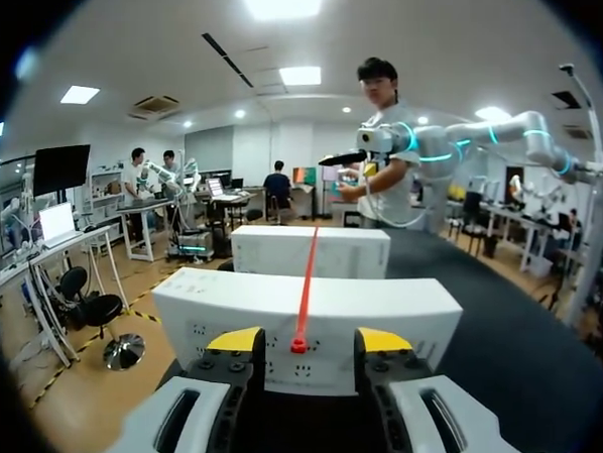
Of the point at 202,152 and the point at 171,130, the shallower in depth is the point at 171,130.
From the lens, the point at 439,329 is about 0.14 meters away.
The segment joining the point at 439,329 and the point at 206,260 has a length of 2.74 meters.
In this image, the depth of the point at 324,247 is roughly 0.36 meters.
Of the two, the point at 190,218 and the point at 351,104, the one nearest the camera is the point at 190,218.
The depth of the point at 206,260 is 2.51 meters.
